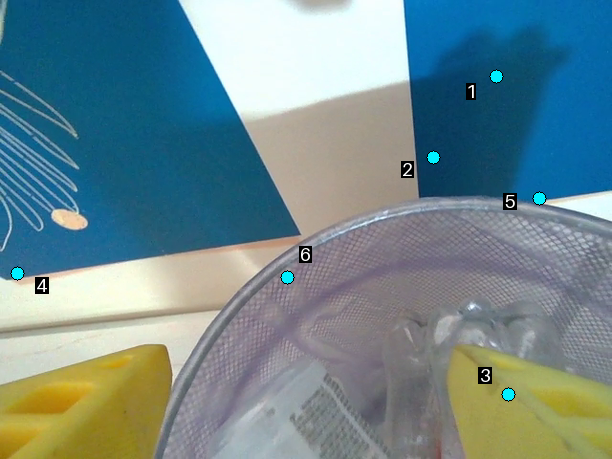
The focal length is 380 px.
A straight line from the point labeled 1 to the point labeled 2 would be 7.6 centimetres long.
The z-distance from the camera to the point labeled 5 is 34.1 centimetres.
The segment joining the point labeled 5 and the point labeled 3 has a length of 33.1 centimetres.
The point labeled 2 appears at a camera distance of 30.4 centimetres.
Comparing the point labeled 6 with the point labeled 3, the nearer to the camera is the point labeled 3.
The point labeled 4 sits 48.6 centimetres from the camera.
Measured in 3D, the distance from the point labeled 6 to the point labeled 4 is 46.1 centimetres.
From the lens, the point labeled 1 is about 24.4 centimetres away.
